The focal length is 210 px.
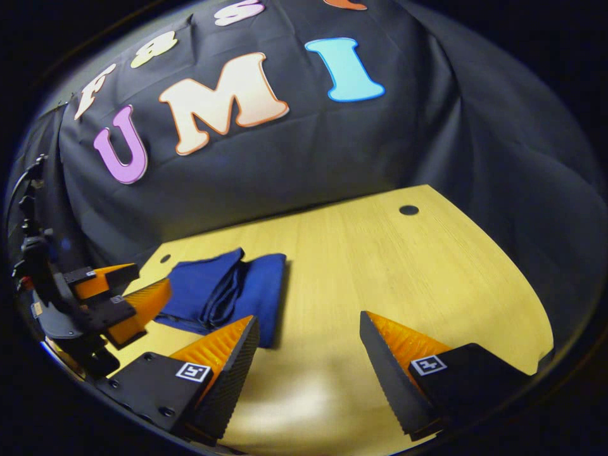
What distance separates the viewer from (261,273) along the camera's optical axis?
1.408ft

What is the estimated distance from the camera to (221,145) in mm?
544

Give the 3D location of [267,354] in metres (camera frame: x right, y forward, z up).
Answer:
(-0.065, 0.287, -0.251)

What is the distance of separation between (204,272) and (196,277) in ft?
0.096

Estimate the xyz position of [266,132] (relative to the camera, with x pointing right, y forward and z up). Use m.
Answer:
(-0.112, 0.534, 0.319)

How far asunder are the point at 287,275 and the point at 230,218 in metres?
0.381

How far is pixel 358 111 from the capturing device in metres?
0.504

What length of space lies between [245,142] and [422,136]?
23.51 inches

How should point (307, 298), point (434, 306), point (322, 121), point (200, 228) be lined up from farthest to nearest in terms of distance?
1. point (200, 228)
2. point (322, 121)
3. point (307, 298)
4. point (434, 306)

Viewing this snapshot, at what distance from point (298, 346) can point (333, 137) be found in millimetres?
605

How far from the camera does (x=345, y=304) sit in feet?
1.137

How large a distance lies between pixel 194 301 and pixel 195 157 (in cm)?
49.0

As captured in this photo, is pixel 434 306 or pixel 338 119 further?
pixel 338 119

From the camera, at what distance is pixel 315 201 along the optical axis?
0.684m

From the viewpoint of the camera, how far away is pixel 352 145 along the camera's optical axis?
0.570 meters

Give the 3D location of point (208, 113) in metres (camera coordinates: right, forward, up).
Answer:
(-0.292, 0.477, 0.396)

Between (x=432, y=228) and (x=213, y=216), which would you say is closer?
(x=432, y=228)

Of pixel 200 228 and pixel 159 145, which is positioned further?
pixel 200 228

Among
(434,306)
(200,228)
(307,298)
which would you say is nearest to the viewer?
(434,306)

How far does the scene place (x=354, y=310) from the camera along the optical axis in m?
0.329

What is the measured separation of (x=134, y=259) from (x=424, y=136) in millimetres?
1377

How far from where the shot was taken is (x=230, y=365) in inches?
3.18

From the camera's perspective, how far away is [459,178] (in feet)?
2.087
